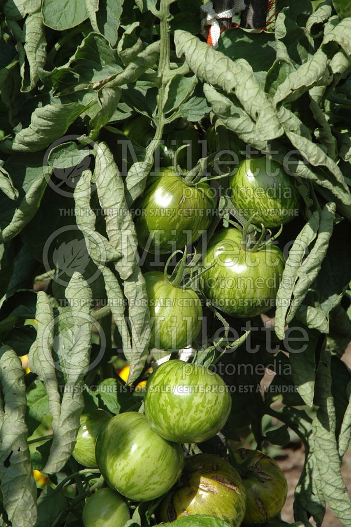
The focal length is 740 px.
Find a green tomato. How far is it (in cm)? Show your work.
Position in the image: (137, 458)
Endpoints: (104, 426), (169, 488)
Apparent size = sqrt((169 - 104)^2 + (488 - 426)^2) = 90 px
Physical size: about 5.4 cm
Distance = focal length * physical size / apparent size = 740 * 5.4 / 90 = 44.4 cm
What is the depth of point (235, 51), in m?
0.472
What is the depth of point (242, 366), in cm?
59.8
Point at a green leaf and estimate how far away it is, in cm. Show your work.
Position in the image: (127, 250)
Endpoints: (102, 143), (138, 374)
Apparent size = sqrt((138 - 102)^2 + (374 - 143)^2) = 234 px
Physical size: about 13.8 cm
Distance = focal length * physical size / apparent size = 740 * 13.8 / 234 = 43.6 cm
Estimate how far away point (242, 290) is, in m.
0.457
